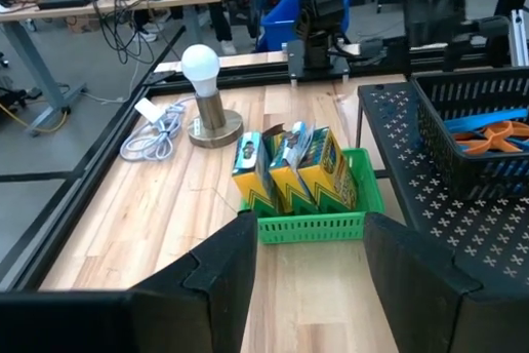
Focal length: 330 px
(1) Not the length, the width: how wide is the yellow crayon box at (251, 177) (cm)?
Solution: Around 3.9 centimetres.
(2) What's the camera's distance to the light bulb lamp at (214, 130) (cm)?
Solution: Around 56.2 centimetres.
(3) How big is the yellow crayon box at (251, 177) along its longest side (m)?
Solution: Around 0.096 metres.
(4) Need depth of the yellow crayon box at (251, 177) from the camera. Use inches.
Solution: Around 13.5 inches.
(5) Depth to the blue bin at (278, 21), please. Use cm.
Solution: Around 186.0 centimetres.
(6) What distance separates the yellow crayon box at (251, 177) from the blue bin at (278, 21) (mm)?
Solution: Around 1740 millimetres.
